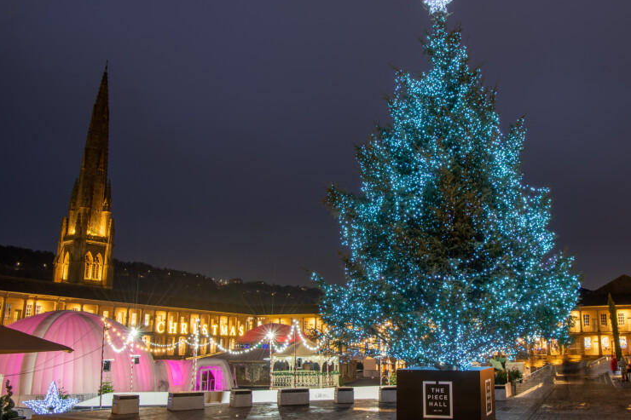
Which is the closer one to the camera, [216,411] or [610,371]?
[216,411]

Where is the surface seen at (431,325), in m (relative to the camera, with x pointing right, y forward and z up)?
(2.95, 14.39, -2.94)

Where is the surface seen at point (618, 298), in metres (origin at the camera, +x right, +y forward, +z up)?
(41.48, 76.67, -12.13)

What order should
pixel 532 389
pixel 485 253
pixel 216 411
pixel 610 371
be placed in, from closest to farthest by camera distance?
pixel 485 253 → pixel 216 411 → pixel 532 389 → pixel 610 371

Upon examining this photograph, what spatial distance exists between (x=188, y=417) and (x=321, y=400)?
8663mm

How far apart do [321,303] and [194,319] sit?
62839 millimetres

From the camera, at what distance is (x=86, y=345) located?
2842cm

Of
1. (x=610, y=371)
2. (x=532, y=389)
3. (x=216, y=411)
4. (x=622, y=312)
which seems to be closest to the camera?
(x=216, y=411)

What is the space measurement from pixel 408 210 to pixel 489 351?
14.6 feet

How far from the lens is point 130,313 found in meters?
68.4

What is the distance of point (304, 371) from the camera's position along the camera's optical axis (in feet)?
107

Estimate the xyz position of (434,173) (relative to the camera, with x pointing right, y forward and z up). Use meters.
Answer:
(3.13, 14.80, 0.96)

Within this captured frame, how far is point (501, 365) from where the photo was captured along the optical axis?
28.2 meters

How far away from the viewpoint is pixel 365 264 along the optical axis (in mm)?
16397

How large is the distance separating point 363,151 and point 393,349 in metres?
5.83

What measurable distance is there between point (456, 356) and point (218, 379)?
2244cm

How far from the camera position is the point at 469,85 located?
1637cm

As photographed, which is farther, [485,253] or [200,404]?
[200,404]

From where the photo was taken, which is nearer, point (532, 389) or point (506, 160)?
point (506, 160)

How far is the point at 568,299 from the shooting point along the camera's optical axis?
1581 centimetres

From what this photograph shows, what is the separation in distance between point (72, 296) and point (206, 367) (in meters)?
35.2

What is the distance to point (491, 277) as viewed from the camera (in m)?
13.8

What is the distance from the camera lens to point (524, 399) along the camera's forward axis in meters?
21.1
